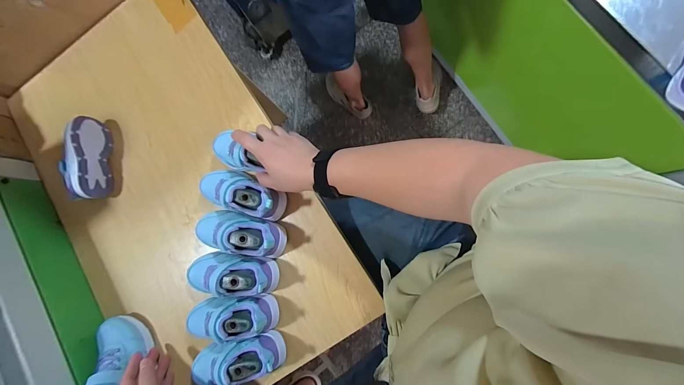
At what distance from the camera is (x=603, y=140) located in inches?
28.35

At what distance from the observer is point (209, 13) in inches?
57.91

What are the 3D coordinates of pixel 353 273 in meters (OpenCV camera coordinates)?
(0.019, 0.133, 0.483)

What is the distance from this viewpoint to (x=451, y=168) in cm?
29.4

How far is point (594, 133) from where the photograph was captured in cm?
73.5

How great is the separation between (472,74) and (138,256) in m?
1.112

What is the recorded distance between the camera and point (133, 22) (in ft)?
1.980

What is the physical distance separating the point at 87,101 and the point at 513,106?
1.149m

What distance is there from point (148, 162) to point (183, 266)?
0.711 ft

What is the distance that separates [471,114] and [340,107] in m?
0.549

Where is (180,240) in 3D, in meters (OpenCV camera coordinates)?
(-0.303, 0.090, 0.555)

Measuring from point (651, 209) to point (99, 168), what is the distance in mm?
754

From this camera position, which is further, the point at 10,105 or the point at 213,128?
the point at 10,105

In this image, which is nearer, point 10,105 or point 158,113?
point 158,113

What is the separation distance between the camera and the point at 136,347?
50.9cm

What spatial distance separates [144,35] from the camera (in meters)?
0.594

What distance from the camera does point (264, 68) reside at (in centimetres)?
142.0

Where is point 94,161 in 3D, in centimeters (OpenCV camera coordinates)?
(-47.1, -6.0, 56.1)

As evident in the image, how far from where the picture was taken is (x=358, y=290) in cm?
47.7

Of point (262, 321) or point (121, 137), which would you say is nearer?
point (262, 321)

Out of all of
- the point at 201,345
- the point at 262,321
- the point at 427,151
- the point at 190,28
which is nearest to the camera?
the point at 427,151

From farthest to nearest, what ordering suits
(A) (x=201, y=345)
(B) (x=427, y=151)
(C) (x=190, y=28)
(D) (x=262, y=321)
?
(C) (x=190, y=28) > (A) (x=201, y=345) > (D) (x=262, y=321) > (B) (x=427, y=151)

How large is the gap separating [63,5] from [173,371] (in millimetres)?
725
